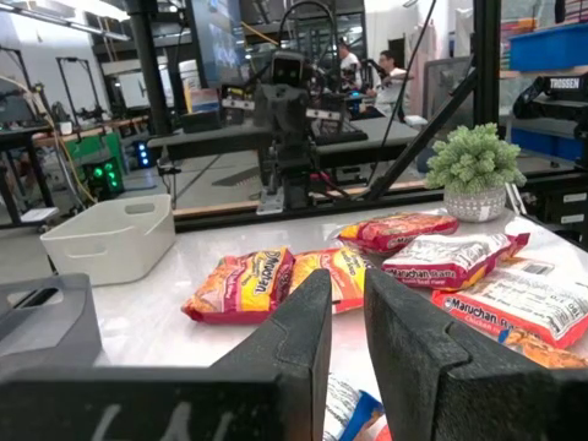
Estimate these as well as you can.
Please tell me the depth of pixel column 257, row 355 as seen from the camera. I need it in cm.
6.2cm
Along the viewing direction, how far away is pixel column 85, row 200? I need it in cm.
440.0cm
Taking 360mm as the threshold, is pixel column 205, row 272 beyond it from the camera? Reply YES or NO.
YES
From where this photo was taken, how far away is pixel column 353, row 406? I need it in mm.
262mm
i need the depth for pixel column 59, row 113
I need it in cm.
429.5cm
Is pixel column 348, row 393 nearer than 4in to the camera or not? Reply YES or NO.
NO
